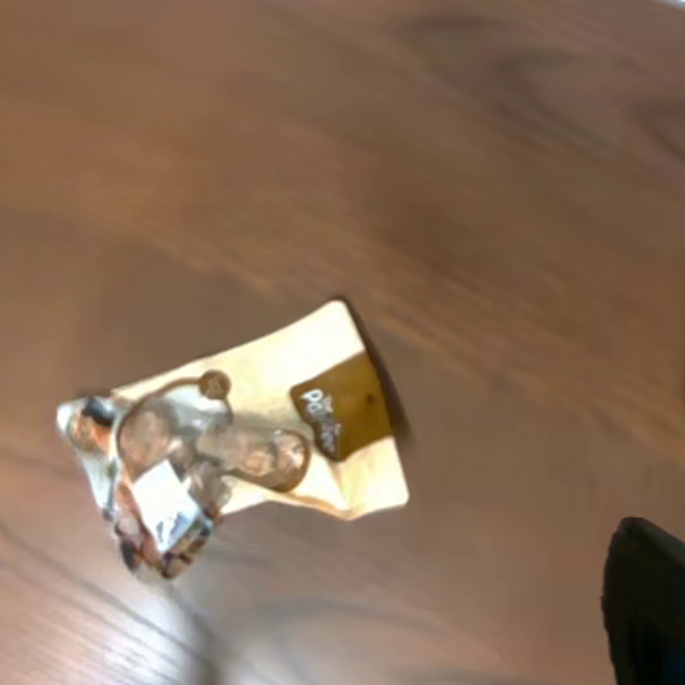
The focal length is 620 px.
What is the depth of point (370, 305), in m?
0.475
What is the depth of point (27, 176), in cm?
50.9
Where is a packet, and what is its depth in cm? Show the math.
Pixel: (248, 429)
Edge pixels: (98, 505), (385, 396)
Span in the image = sqrt((385 - 98)^2 + (505 - 396)^2) = 307 px
True span: about 21.7 cm
Distance = focal length * true span / span in the image = 620 * 21.7 / 307 = 43.8 cm
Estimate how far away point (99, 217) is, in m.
0.499
